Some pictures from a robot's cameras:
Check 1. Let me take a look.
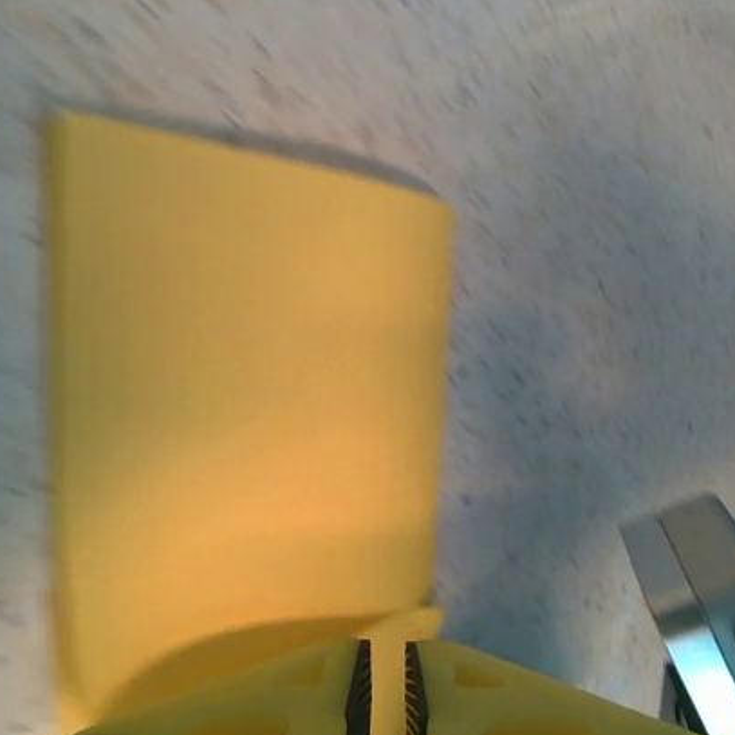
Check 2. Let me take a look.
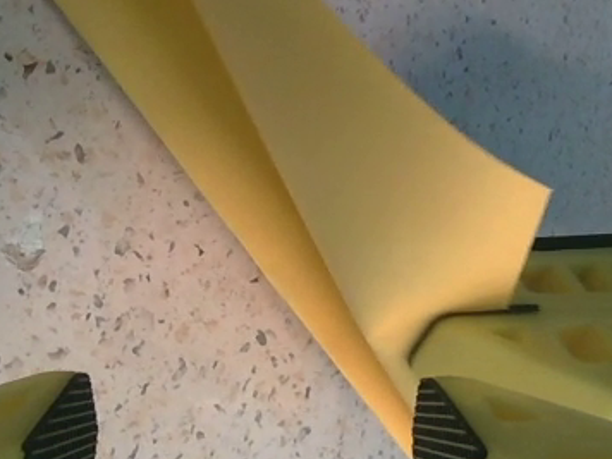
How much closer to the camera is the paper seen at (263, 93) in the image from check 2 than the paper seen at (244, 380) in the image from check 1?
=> 26 mm
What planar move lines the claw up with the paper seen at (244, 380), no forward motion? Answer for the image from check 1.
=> 28 mm left / 17 mm up
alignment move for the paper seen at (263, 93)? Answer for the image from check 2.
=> 1 mm right / 33 mm up
